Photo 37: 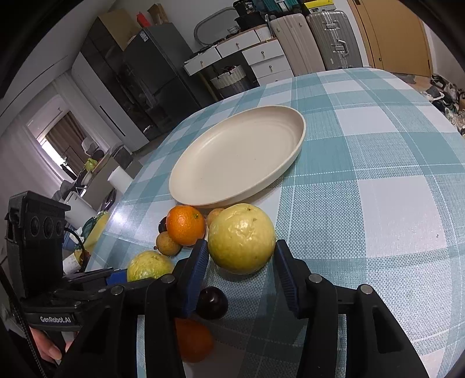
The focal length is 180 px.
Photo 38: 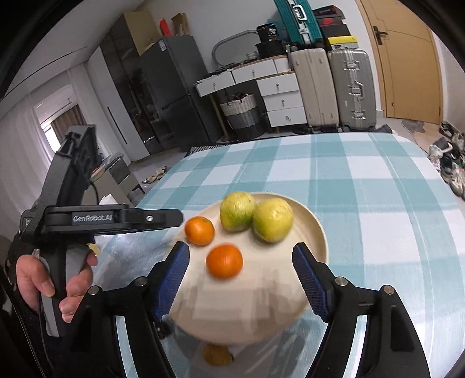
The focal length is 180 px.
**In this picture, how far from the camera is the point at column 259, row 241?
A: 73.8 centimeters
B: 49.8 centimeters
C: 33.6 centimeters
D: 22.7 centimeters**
D

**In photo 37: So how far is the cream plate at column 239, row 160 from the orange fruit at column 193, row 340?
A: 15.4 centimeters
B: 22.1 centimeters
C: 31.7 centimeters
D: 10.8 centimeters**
B

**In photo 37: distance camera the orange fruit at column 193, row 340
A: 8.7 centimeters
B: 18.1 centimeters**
A

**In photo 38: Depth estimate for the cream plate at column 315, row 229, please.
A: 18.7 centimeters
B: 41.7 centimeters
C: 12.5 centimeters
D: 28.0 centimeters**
A

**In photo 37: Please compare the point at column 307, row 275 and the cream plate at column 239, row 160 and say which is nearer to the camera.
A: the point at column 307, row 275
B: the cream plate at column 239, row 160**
A

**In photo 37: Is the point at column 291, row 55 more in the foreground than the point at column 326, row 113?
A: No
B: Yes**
A

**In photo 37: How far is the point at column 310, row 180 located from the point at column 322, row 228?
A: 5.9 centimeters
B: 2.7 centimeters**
A

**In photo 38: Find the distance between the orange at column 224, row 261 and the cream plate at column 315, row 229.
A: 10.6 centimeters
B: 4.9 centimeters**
A

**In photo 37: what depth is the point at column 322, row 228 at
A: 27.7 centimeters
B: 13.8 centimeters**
B

